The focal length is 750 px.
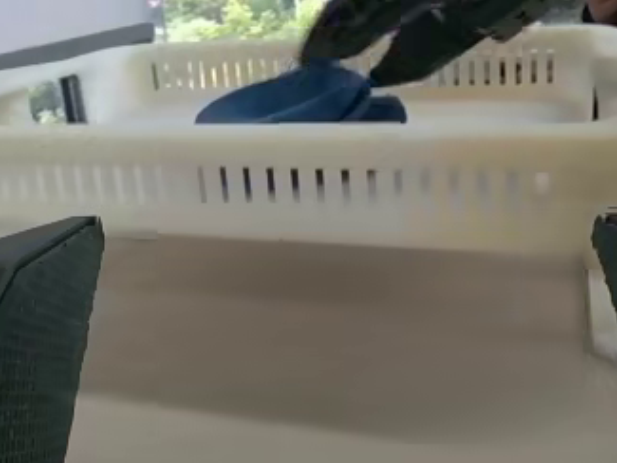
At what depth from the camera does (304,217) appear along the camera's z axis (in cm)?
26.0

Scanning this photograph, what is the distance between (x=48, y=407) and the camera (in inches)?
3.17

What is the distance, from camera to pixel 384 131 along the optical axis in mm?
232

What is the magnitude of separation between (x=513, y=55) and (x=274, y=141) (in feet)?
0.762

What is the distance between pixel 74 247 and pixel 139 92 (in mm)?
446

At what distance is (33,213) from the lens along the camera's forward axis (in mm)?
296

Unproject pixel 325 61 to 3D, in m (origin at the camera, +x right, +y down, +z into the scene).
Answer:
(0.008, -0.080, 0.346)

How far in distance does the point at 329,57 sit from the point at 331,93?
0.032 m

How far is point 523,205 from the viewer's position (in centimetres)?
23.6

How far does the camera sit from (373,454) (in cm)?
23.6

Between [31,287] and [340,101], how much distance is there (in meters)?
0.256

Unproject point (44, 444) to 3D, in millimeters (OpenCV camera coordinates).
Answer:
(-28, 23, 79)

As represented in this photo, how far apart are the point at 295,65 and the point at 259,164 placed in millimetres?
247

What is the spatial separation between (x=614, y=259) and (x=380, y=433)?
0.159m

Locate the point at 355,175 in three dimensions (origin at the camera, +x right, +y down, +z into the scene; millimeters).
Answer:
(15, -19, 243)

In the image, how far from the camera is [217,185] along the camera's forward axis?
0.852ft

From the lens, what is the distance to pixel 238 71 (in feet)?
1.625

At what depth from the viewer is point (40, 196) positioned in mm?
288
